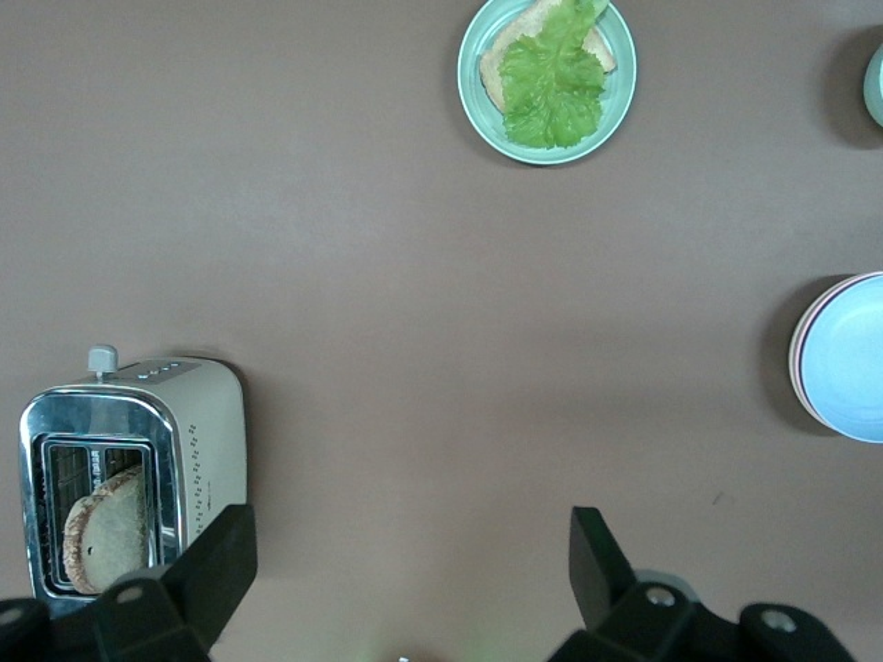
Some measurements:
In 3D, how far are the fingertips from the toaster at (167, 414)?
0.415 m
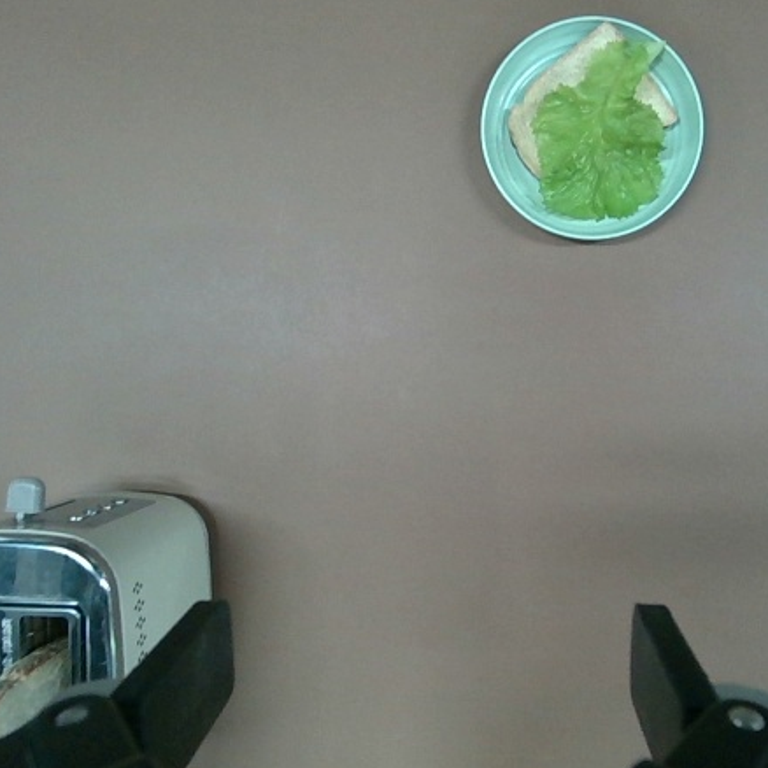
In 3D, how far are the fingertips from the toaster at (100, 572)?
0.407 m
